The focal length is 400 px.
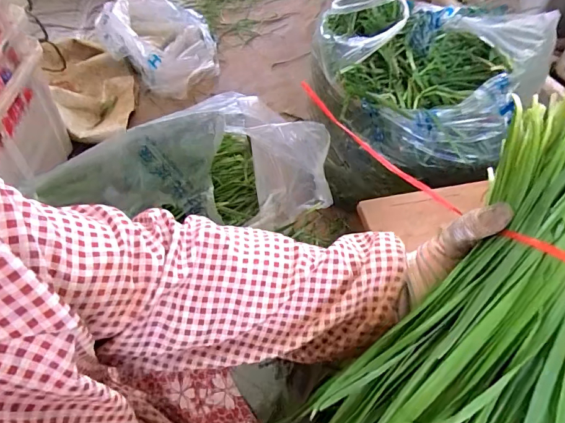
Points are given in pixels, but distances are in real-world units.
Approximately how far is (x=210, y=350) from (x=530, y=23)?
834 mm

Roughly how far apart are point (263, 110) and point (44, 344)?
0.703 meters

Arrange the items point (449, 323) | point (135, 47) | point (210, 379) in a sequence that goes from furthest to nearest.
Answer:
point (135, 47)
point (210, 379)
point (449, 323)

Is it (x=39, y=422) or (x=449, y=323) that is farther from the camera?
(x=449, y=323)

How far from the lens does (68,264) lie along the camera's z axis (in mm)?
240

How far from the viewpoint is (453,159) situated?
0.840 m

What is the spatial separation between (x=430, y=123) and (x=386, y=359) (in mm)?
608

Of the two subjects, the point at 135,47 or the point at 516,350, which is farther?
the point at 135,47

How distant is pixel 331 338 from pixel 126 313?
0.556 feet

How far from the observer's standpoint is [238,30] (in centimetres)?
178.1

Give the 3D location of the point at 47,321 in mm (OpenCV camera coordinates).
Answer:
(-120, 56, 203)

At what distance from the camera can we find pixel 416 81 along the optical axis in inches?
32.23

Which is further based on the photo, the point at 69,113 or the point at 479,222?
the point at 69,113

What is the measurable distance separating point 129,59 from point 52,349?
4.869 feet

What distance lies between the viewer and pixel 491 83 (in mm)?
719

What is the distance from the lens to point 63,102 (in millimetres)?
1293

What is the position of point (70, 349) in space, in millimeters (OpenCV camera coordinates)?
(-114, 74, 213)

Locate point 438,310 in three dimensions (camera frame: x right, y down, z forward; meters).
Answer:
(0.107, 0.068, 0.277)

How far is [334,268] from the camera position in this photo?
1.103 ft

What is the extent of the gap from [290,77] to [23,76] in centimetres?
92.1

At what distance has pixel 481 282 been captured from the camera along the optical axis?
0.274 m

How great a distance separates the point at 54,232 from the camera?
0.240 meters

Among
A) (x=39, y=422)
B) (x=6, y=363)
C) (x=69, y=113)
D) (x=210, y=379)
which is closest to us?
(x=6, y=363)
